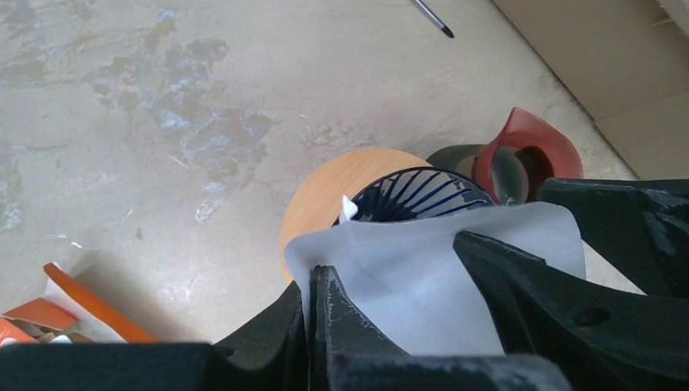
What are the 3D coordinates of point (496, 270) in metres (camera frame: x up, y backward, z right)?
(-0.025, -0.133, 0.051)

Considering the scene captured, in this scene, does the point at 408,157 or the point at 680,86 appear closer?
the point at 408,157

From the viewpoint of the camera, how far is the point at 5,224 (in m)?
0.336

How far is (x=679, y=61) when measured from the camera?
0.304 m

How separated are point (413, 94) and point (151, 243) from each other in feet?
0.944

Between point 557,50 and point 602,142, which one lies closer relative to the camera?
point 557,50

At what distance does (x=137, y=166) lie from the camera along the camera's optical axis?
0.357 metres

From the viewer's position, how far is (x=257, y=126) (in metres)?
0.376

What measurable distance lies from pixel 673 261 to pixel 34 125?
0.454 metres

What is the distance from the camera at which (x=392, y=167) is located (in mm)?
245

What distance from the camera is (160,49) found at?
36.9 cm

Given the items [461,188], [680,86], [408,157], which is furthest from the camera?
[680,86]

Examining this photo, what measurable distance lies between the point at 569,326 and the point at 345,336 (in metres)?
0.052

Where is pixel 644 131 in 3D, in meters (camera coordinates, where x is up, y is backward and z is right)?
(0.060, -0.375, 0.284)

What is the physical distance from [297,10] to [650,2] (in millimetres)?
290

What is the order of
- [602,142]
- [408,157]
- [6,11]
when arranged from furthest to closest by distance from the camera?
[602,142], [6,11], [408,157]

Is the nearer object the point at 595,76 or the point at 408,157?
the point at 408,157

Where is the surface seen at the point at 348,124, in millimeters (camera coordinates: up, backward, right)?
(69, -390, 4)

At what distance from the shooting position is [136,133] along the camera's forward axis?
0.359 m

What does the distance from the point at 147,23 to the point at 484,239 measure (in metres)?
0.367

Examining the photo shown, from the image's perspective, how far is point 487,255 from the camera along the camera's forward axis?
0.140m

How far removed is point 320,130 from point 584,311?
0.315 metres

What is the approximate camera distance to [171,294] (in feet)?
1.154
